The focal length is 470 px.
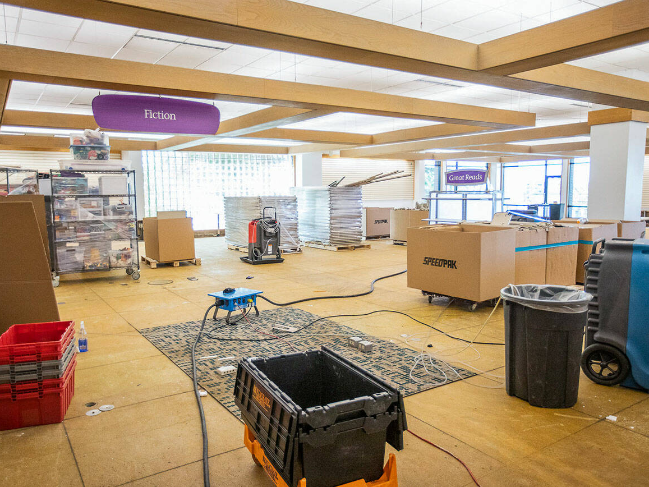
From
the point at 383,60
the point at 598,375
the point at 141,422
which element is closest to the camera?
the point at 141,422

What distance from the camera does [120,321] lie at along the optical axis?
544 centimetres

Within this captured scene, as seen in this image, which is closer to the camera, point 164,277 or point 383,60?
point 383,60

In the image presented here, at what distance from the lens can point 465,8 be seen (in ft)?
15.6

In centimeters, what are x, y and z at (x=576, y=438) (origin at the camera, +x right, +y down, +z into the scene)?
(148, 115, 280)

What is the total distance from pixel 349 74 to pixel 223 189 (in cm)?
1050

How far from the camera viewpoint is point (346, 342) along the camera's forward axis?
460 cm

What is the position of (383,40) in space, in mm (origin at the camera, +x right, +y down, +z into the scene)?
(518, -1783, 4178)

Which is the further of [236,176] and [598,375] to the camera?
[236,176]

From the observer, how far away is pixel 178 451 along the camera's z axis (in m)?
2.69

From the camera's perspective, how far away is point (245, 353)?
4.25 m

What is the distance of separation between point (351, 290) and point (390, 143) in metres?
6.44

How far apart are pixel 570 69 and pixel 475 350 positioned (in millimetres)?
3598

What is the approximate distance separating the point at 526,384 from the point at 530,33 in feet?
10.1

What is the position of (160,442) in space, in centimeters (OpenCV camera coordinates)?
(-97, 117, 279)

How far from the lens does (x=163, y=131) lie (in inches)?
232

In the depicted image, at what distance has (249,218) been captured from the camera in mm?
11485

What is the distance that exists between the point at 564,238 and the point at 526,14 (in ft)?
10.3

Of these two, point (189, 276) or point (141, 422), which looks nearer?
point (141, 422)

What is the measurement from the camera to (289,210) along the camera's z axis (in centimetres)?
1140

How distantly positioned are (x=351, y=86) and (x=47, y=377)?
6.45 m

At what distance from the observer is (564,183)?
845 inches

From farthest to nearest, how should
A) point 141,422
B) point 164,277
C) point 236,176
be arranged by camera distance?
point 236,176, point 164,277, point 141,422
